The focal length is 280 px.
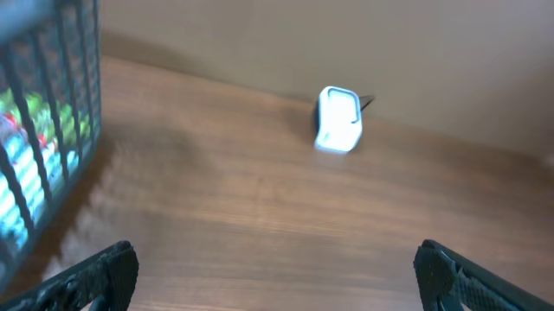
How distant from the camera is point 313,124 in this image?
0.665m

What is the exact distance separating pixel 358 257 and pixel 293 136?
0.284 m

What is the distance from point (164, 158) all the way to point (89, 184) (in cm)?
11.5

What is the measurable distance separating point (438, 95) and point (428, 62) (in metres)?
0.110

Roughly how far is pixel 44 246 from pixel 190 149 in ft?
0.796

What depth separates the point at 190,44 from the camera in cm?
61.2

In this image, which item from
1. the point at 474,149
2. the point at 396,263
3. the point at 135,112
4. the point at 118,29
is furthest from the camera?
the point at 474,149

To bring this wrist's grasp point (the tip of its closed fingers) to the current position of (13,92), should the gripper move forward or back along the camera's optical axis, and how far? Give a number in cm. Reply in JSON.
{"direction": "forward", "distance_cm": 11.3}

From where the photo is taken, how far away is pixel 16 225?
262 mm

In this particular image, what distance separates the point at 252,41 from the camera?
61.0cm

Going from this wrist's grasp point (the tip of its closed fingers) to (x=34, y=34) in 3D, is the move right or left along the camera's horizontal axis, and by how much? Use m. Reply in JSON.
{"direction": "left", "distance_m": 0.186}

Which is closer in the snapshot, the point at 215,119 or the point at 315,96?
the point at 215,119

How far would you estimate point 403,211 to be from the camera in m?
0.550

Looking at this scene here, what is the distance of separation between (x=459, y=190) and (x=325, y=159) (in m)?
0.336

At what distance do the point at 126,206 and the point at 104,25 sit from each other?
415 mm

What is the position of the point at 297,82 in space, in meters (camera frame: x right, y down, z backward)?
(0.048, -0.180, -0.686)

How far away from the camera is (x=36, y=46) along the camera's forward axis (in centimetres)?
22.1

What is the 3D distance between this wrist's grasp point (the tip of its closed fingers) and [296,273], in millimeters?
335

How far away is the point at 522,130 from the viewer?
2.672 feet

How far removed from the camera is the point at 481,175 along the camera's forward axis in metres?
0.723

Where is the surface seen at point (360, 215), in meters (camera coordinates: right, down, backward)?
(0.151, 0.108, -0.511)

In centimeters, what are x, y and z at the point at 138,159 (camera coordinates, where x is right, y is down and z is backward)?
(-22.8, 0.5, -46.0)

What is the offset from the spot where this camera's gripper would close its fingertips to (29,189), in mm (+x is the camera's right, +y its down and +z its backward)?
(-239, -1, -174)

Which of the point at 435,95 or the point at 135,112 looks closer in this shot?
the point at 135,112

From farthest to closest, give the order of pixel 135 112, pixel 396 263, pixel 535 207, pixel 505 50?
pixel 535 207 > pixel 505 50 > pixel 135 112 > pixel 396 263

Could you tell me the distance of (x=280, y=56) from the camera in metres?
0.637

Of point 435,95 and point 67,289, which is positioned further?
point 435,95
